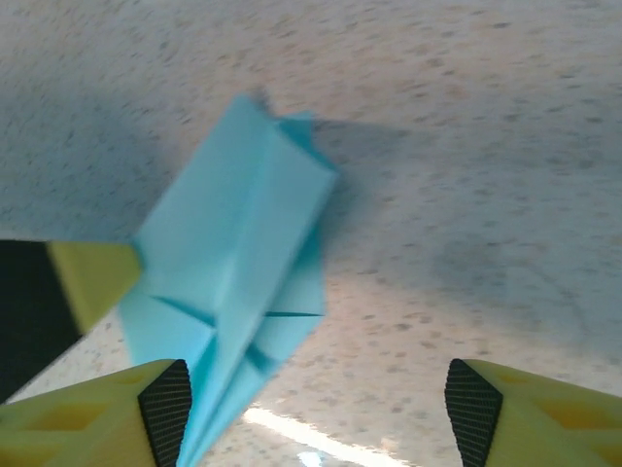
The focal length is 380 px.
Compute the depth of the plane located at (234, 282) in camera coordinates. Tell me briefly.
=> Roughly 17.6 cm from the viewpoint.
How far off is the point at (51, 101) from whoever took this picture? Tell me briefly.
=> 25.1 cm or so.
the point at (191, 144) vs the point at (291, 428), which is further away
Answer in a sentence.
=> It would be the point at (191, 144).
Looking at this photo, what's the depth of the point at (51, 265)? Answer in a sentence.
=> The depth is 12.8 cm.
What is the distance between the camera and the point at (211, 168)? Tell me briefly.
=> Looks like 17.9 cm.
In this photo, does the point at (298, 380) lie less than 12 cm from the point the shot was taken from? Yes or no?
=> no
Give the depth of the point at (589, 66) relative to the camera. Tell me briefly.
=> About 14.2 cm.
